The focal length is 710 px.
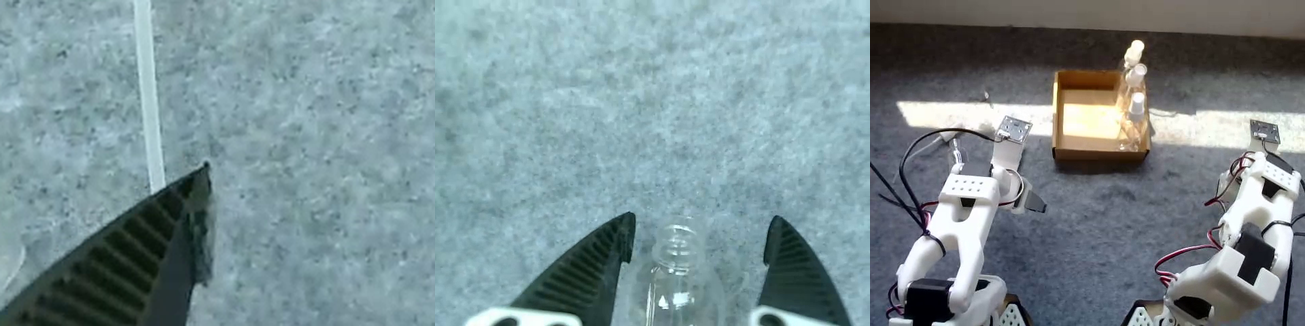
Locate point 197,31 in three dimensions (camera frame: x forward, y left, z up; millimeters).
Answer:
(134, 4, 25)

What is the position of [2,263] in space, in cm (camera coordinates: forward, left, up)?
(15.7, 4.6, -2.1)

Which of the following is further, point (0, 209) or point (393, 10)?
point (0, 209)

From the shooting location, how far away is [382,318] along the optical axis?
5.91 inches

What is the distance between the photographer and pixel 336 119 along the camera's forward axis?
136mm

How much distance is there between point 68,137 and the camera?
144 millimetres

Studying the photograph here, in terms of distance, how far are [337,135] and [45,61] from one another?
59mm

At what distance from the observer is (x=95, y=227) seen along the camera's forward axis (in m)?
0.151

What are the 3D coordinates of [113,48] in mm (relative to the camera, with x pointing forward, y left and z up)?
(137, 20, 22)

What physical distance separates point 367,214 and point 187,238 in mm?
40

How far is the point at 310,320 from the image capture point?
0.152m

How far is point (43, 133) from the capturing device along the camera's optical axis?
5.71 inches

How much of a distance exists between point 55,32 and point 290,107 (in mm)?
48

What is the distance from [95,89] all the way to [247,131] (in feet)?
0.102

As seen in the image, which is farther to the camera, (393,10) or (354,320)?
(354,320)

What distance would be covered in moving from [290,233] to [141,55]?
4.6cm

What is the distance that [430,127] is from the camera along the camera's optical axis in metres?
0.135

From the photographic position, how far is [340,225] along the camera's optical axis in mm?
144

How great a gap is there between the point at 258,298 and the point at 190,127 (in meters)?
0.039

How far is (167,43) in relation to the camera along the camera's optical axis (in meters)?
0.135
